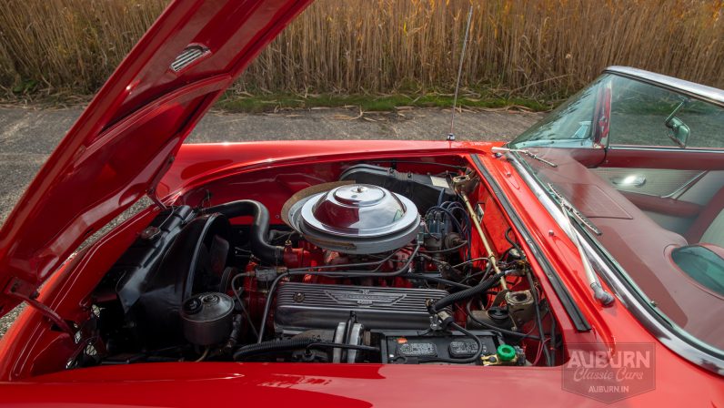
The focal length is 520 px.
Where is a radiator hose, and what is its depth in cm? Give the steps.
Pixel: (256, 228)
Edges: (232, 201), (282, 262)
Size in the image = √((282 − 232)² + (262 − 201)²) = 79 px
Actual size ≈ 26.7 cm
Depth = focal length × actual size / size in the image = 520 × 26.7 / 79 = 175.7 cm
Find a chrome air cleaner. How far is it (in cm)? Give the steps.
Pixel: (355, 219)
Edges: (286, 215), (418, 222)
Size in the image = √((418 − 286)² + (222 − 215)²) = 132 px
Actual size ≈ 41.0 cm
Depth = focal length × actual size / size in the image = 520 × 41.0 / 132 = 161.5 cm
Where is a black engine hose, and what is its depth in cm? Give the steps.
Pixel: (274, 346)
Edges: (234, 353), (317, 340)
Size in the image = √((317 − 234)² + (353 − 340)²) = 84 px
Actual size ≈ 20.8 cm
Depth = focal length × actual size / size in the image = 520 × 20.8 / 84 = 128.8 cm
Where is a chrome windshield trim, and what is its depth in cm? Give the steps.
Pixel: (629, 292)
Edges: (506, 156), (718, 374)
Size in the image = √((718 − 506)² + (374 − 156)²) = 304 px
Actual size ≈ 71.1 cm
Depth = focal length × actual size / size in the image = 520 × 71.1 / 304 = 121.6 cm
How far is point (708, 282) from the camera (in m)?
1.231
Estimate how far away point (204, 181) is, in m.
1.970
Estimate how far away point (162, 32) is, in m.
1.080
